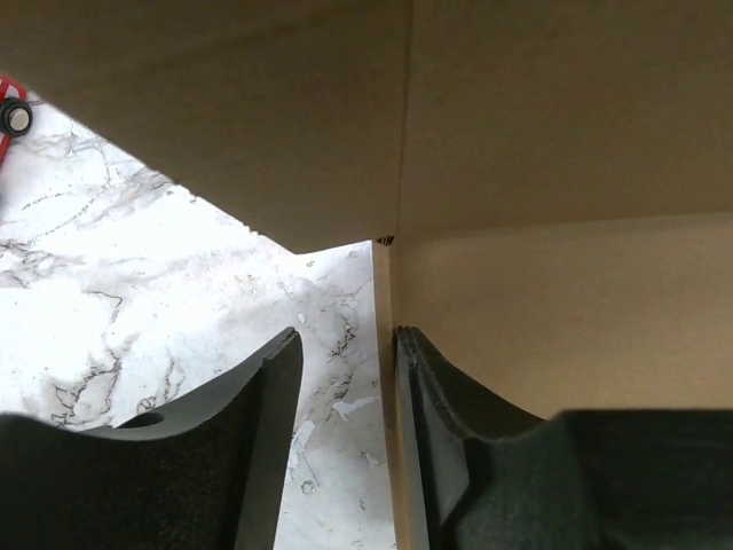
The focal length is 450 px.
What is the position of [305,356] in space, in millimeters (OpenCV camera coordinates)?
(-29, 33, 198)

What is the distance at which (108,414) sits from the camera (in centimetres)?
19.5

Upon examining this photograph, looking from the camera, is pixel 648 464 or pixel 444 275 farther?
pixel 444 275

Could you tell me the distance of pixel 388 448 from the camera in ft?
0.641

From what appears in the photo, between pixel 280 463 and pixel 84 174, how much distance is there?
0.162 m

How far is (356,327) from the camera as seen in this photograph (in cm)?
19.8

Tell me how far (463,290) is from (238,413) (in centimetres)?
11.7

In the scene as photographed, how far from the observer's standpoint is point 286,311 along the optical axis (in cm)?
19.8

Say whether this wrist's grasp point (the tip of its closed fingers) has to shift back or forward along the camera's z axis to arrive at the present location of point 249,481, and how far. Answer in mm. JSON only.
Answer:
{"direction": "back", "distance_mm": 66}

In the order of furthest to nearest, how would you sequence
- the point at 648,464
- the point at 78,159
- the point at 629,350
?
the point at 78,159
the point at 629,350
the point at 648,464

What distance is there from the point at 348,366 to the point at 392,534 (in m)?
0.078

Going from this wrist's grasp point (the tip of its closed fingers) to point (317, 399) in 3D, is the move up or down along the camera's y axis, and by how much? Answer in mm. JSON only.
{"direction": "down", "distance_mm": 34}

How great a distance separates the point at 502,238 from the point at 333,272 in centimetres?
7.3

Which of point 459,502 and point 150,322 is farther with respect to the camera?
point 150,322

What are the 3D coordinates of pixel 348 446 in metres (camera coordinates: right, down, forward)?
(-0.010, 0.073, 0.198)

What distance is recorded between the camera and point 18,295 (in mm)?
194

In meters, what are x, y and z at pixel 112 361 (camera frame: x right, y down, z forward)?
(-0.113, 0.035, 0.195)

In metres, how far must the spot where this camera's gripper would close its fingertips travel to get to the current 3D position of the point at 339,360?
0.052

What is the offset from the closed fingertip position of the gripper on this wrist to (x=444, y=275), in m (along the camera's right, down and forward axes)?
(0.037, -0.021, 0.031)

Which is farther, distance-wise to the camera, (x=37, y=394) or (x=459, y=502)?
(x=37, y=394)

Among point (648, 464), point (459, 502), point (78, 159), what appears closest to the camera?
point (648, 464)

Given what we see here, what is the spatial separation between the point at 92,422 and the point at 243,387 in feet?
0.479

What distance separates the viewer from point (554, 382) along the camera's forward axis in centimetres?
17.9

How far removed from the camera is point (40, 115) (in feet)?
0.641

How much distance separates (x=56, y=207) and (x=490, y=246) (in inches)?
7.36

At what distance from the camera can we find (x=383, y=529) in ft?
0.650

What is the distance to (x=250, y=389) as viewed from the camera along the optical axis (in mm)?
92
